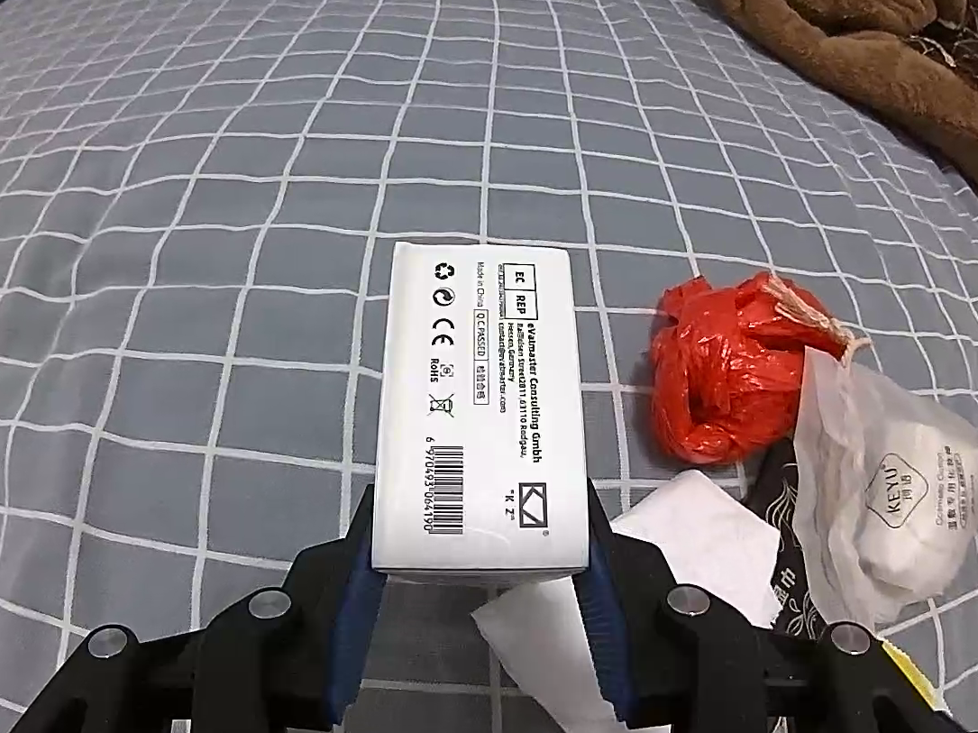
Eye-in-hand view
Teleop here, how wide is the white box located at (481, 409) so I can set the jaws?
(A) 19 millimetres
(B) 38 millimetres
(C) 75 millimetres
(B)

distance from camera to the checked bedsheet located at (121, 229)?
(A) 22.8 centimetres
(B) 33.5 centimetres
(A)

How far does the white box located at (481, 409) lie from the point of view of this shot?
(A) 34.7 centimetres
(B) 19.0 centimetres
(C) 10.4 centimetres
(C)

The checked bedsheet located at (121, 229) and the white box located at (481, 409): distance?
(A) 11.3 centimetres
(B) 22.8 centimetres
(B)

